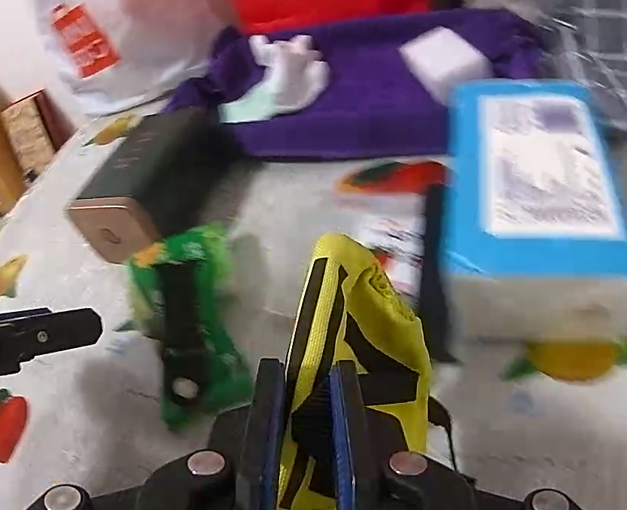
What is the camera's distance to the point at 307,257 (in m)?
0.295

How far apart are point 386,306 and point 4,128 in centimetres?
107.9

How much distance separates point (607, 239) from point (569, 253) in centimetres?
2.1

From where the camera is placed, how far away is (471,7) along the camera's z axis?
1.419ft

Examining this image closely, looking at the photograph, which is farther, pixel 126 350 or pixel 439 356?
pixel 126 350

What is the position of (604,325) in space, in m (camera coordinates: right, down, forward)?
(0.138, 0.033, 0.187)

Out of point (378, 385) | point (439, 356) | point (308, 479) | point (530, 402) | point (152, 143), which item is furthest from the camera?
point (152, 143)

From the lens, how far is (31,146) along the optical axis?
2.864 ft

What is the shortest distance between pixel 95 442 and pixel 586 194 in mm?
302

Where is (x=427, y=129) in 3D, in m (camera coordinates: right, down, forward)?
(0.082, -0.089, 0.316)

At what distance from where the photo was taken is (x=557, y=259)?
175 millimetres

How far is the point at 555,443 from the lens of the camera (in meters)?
0.174

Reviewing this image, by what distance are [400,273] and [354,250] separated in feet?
0.375

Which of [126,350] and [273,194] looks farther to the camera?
[273,194]

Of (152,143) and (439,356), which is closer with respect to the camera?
(439,356)

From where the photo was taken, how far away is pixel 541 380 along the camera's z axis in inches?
7.72

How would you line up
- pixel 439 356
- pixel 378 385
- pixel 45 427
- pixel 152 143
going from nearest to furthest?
pixel 378 385, pixel 439 356, pixel 45 427, pixel 152 143

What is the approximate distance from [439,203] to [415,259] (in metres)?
0.052

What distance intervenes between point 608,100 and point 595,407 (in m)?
0.226

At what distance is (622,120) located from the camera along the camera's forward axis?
263mm

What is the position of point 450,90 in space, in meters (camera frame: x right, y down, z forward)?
(0.111, -0.133, 0.347)

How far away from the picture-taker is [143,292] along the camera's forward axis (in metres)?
0.281

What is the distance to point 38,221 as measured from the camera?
456mm
